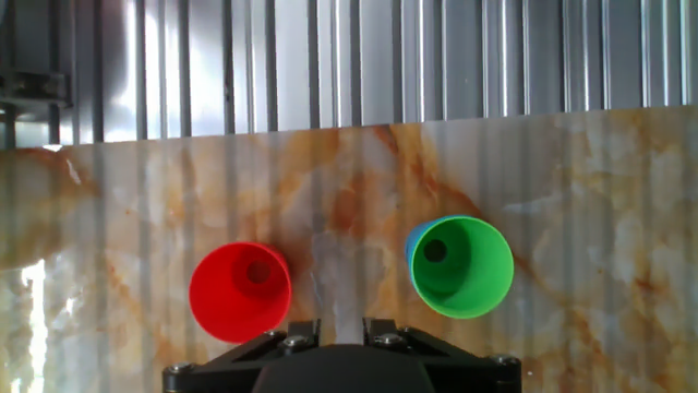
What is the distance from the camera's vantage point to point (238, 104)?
46.1 cm

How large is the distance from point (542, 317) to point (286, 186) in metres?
0.274

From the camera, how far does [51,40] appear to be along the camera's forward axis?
0.453m

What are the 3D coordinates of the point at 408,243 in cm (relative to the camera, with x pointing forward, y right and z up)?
(43.7, 5.0, -4.6)

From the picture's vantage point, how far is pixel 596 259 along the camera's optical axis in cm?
47.4

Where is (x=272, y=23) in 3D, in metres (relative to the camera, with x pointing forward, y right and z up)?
(0.462, -0.075, 0.158)

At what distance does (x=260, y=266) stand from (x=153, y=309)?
10.5 centimetres

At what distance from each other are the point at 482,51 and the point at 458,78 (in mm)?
34

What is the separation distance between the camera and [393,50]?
467 mm

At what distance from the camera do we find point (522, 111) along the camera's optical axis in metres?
0.473

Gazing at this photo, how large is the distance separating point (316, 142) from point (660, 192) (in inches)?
13.15

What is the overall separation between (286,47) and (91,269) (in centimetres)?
27.2

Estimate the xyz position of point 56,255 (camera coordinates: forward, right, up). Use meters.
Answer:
(0.452, -0.270, -0.058)

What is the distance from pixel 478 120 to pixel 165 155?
295mm

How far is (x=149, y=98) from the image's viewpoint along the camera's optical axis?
457mm

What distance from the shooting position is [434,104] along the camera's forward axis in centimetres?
46.9

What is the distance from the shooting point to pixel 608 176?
47.5 centimetres

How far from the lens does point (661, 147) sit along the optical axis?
0.477 metres
